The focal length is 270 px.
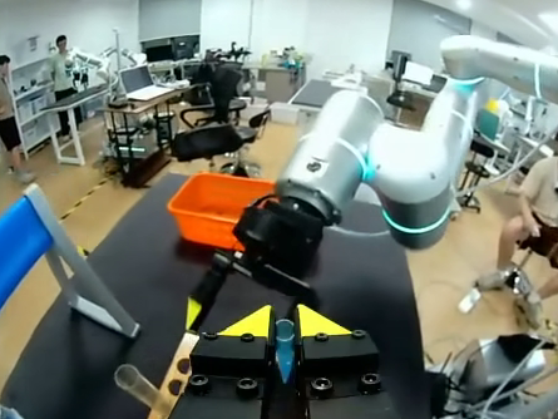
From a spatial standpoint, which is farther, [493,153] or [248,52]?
[248,52]

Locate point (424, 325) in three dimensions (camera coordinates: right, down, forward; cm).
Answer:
(79.4, 63.8, 120.6)

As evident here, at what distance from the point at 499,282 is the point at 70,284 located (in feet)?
7.039

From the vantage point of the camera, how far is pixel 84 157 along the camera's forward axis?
8.364 feet

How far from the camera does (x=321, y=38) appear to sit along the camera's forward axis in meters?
4.063

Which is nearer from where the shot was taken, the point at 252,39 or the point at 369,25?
the point at 369,25

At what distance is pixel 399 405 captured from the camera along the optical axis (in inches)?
11.33

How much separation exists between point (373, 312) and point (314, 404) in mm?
421

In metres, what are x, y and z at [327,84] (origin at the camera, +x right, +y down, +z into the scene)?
(0.481, -1.235, 2.405)

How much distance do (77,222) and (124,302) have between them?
181.5 cm

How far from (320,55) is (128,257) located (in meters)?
4.879

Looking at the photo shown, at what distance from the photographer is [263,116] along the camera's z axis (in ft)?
6.668

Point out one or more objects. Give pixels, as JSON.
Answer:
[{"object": "thin bluish tube", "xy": [284, 355]}]

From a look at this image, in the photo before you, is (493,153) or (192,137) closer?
(192,137)

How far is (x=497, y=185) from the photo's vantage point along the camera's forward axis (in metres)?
2.770

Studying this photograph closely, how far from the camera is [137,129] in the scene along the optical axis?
231.1cm

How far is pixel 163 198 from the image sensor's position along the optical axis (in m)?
0.670

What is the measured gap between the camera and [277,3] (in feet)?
12.346
